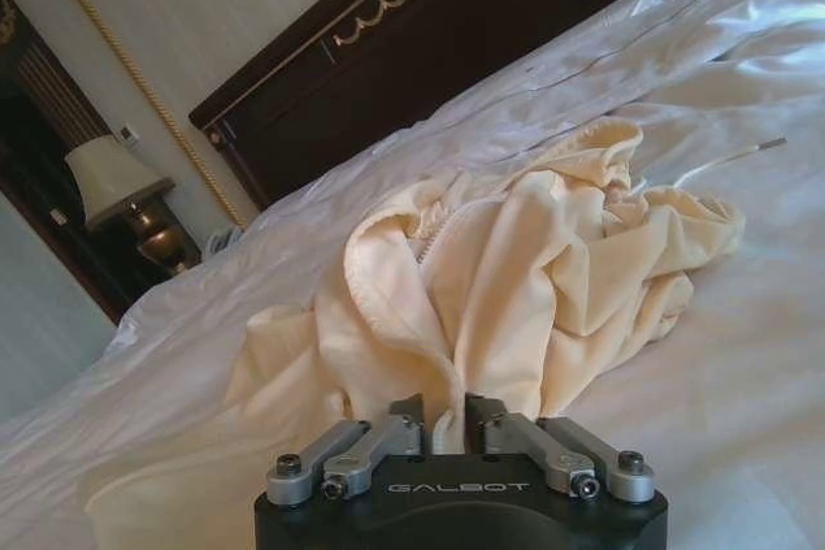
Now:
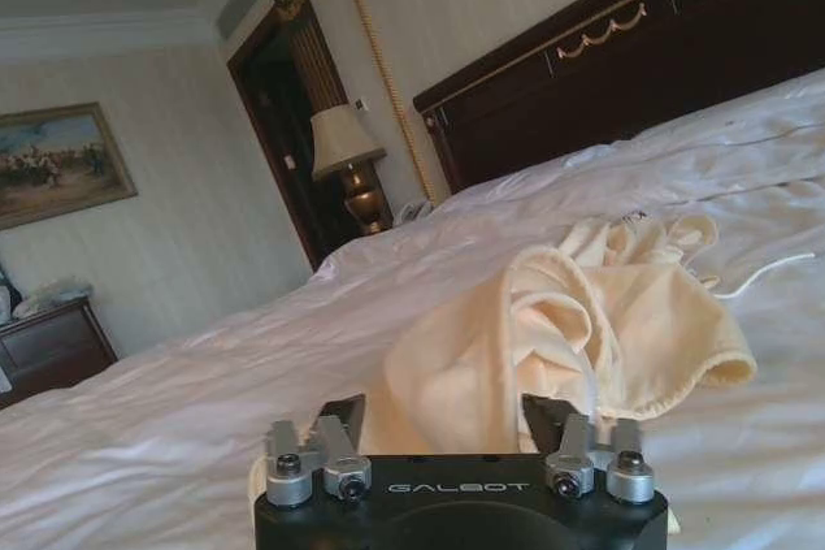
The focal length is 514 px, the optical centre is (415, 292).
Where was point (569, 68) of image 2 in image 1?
[351, 55]
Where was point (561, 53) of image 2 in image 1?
[339, 41]
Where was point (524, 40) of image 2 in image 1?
[295, 32]
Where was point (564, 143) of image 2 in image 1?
[365, 135]
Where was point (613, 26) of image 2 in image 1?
[384, 5]
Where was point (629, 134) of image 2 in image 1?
[429, 113]
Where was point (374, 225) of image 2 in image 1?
[180, 266]
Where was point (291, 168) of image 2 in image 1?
[62, 223]
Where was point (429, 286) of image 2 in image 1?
[240, 326]
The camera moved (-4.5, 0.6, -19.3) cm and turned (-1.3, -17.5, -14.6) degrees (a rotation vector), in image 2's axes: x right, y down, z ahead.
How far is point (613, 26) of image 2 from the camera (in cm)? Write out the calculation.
Match in image 1: (384, 5)
Lens distortion: small
Without the rotation = (384, 5) rotated by (1.3, 17.5, 14.6) degrees = (624, -4)
Shift in y = -4 − 26 = -30 px
Pixels from centre = -4 − 292 = -296 px
Depth = (focal length × move down − pixels from centre × move ahead) ÷ shift = (514 × 0.6 − (-296) × (-19.3)) ÷ (-30) = (308.4 − 5712.8) ÷ (-30) = -5404.4 ÷ (-30) = 180.1 cm
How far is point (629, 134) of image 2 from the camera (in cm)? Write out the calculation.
Match in image 1: (429, 113)
Lens distortion: small
Without the rotation = (429, 113) rotated by (1.3, 17.5, 14.6) degrees = (643, 118)
Shift in y = 118 − 134 = -16 px
Pixels from centre = 118 − 292 = -174 px
Depth = (focal length × move down − pixels from centre × move ahead) ÷ shift = (514 × 0.6 − (-174) × (-19.3)) ÷ (-16) = (308.4 − 3358.2) ÷ (-16) = -3049.8 ÷ (-16) = 190.6 cm
